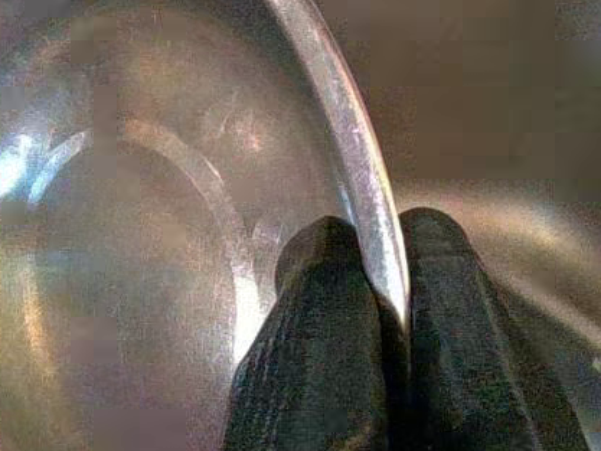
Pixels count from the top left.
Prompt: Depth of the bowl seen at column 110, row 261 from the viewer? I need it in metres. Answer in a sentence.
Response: The distance from the camera to the bowl seen at column 110, row 261 is 0.139 metres.

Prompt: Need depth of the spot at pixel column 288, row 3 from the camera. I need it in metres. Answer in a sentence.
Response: In this image, the depth of the spot at pixel column 288, row 3 is roughly 0.075 metres.

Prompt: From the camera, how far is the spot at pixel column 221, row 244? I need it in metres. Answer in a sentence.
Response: In camera coordinates, the spot at pixel column 221, row 244 has a depth of 0.122 metres.

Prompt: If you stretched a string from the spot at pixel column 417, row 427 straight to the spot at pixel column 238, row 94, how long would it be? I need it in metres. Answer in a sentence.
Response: Measured in 3D, the distance from the spot at pixel column 417, row 427 to the spot at pixel column 238, row 94 is 0.075 metres.

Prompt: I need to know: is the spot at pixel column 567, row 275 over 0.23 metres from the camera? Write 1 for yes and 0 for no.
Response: 1

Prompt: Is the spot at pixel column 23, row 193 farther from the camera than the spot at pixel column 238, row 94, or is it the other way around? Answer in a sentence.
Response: From the camera's viewpoint, the farther of the spot at pixel column 23, row 193 and the spot at pixel column 238, row 94 is the spot at pixel column 23, row 193.

